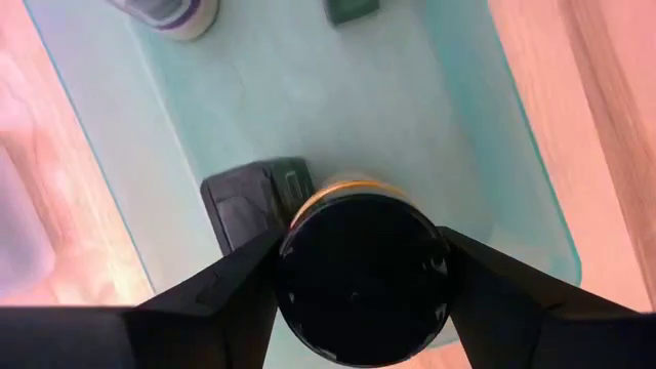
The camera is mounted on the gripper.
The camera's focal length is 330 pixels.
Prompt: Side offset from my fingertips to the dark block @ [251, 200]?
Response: 1.6 inches left.

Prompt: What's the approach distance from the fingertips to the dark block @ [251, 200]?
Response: 0.9 inches.

